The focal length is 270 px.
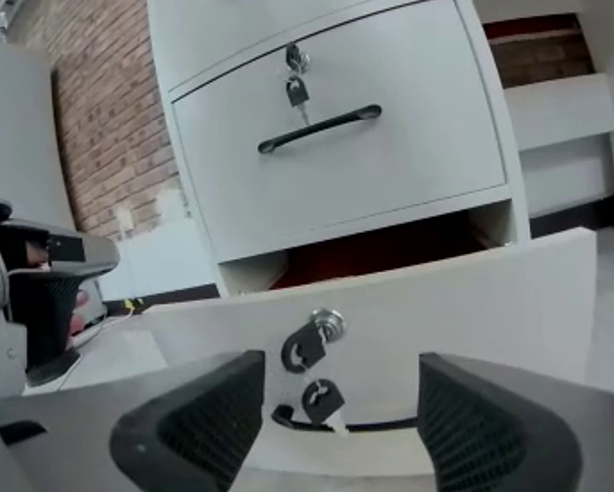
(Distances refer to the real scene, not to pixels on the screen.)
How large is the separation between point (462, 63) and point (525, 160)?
589 mm

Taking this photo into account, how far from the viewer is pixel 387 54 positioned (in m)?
0.188

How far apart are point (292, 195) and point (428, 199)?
12.2 cm

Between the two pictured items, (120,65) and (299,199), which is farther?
(120,65)

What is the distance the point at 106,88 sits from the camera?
976mm

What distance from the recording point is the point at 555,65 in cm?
48.2

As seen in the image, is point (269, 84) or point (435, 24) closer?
point (435, 24)

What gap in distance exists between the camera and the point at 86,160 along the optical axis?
1120mm

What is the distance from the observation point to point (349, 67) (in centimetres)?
20.1

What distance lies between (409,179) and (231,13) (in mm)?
241

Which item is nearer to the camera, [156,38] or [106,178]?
[156,38]

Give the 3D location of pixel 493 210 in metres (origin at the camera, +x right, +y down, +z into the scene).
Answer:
(0.196, -0.036, 0.246)

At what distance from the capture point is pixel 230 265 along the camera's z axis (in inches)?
12.15

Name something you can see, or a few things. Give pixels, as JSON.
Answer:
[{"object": "black handle", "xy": [362, 423]}]

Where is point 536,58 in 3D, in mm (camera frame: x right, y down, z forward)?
(635, -521, 496)

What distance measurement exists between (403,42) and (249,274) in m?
0.299

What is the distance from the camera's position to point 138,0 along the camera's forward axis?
0.815 metres

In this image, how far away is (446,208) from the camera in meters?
0.210
